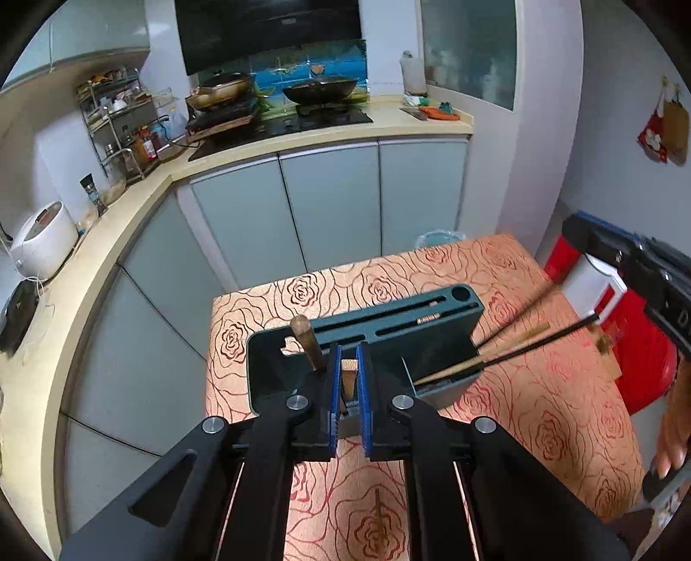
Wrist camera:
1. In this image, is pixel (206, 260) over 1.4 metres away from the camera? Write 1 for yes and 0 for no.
0
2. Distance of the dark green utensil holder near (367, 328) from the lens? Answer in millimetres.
215 millimetres
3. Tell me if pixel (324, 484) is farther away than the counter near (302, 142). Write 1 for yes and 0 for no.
0
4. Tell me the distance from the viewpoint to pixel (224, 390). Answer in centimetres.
35.1 centimetres
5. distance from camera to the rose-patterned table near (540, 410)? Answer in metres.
0.275 metres
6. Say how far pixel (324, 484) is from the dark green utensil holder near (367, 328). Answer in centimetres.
21.5 centimetres
